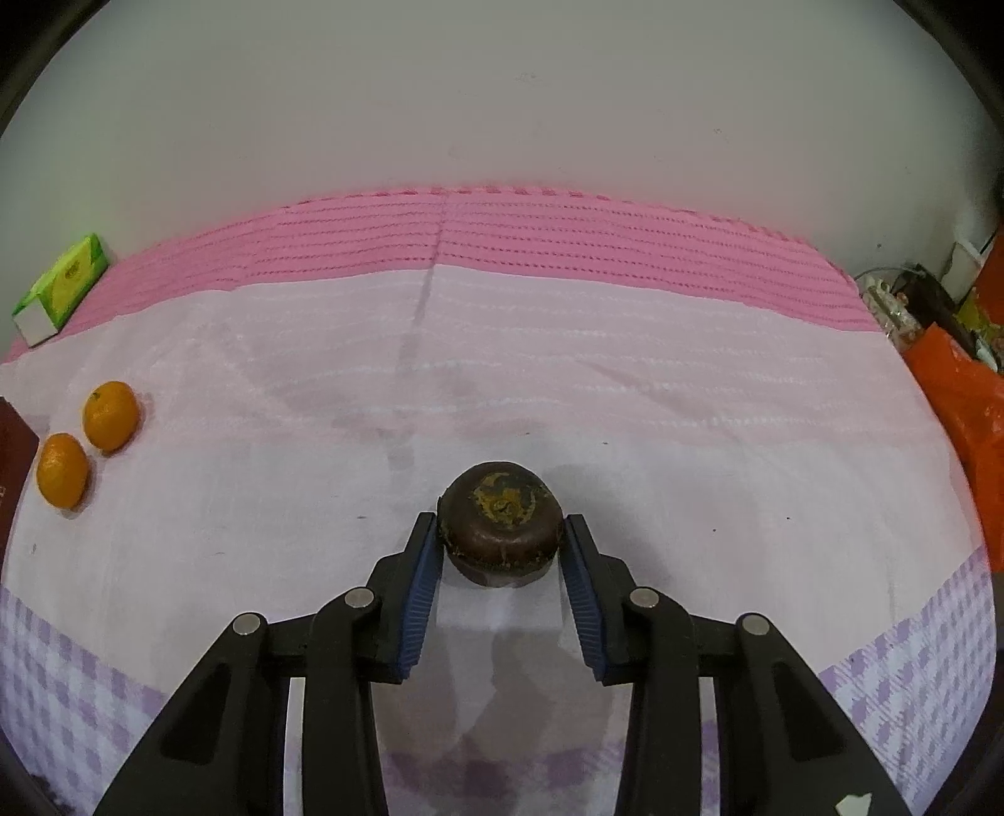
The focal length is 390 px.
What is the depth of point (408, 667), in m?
0.066
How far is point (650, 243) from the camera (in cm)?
27.2
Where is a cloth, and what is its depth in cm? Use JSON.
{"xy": [702, 389], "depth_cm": 17.7}
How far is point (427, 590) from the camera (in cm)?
9.3
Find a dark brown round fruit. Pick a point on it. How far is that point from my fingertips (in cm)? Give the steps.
Where the fingertips would meet: pixel (501, 531), depth ≈ 12.9 cm
Dark brown round fruit: pixel (500, 520), depth ≈ 10.5 cm
Ahead = object depth - fingertip depth = 10.5 - 12.9 = -2.4 cm
Right of the fingertips ≈ -0.1 cm
Down from the fingertips ≈ -1.0 cm
Total distance = √(ahead² + right² + down²) = √((-2.4)² + (-0.1)² + (-1.0)²) = 2.6 cm
